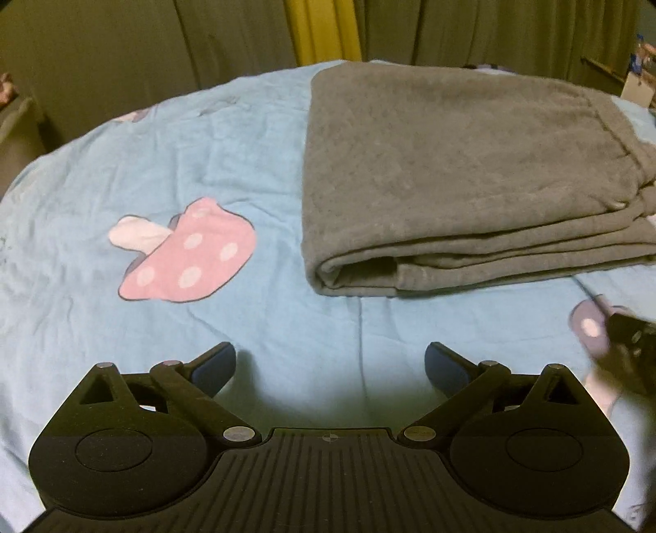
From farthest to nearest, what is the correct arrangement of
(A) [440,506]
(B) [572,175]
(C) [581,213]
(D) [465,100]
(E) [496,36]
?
(E) [496,36], (D) [465,100], (B) [572,175], (C) [581,213], (A) [440,506]

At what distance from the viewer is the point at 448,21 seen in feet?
2.615

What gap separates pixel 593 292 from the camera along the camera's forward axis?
0.166 m

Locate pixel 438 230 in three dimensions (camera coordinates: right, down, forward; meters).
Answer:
(0.056, -0.023, 0.154)

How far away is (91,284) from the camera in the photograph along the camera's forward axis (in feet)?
0.668

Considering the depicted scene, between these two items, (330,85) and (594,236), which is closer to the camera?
(594,236)

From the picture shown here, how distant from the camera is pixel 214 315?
7.30 inches

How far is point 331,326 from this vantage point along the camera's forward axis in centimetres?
17.8

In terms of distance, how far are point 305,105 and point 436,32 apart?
96.5 cm

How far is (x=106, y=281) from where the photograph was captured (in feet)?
0.669

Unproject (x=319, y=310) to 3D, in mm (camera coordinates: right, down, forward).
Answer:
(-8, 23, 185)

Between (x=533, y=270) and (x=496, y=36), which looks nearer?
(x=533, y=270)

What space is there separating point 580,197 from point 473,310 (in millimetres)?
108

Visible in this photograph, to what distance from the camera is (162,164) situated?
0.294 meters

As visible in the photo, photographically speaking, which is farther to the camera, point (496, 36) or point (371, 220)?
point (496, 36)

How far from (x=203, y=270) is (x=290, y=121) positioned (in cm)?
20.7

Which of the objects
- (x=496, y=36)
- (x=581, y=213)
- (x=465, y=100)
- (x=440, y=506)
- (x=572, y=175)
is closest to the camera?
(x=440, y=506)

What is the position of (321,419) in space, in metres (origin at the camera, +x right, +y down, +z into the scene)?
(-0.006, 0.076, 0.146)

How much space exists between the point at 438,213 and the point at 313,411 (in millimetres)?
124

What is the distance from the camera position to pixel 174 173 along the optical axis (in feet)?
0.912

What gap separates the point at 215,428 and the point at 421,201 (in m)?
0.162

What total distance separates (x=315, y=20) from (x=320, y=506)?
1.170 metres

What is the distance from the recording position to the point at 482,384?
0.267 feet
